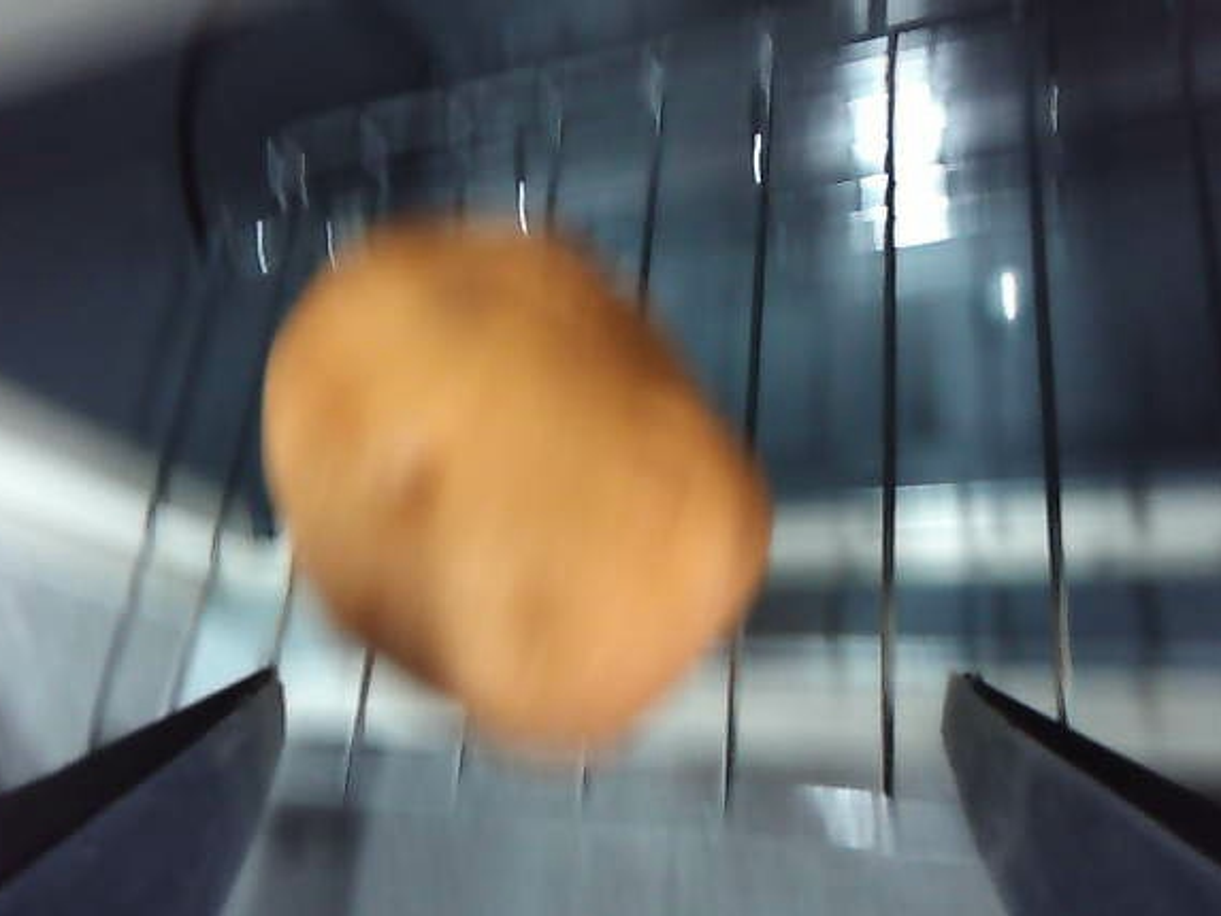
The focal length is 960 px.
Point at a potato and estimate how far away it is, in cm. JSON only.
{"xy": [512, 480], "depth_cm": 10.2}
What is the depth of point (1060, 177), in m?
0.208
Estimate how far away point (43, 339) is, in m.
0.191
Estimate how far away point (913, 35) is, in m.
0.221
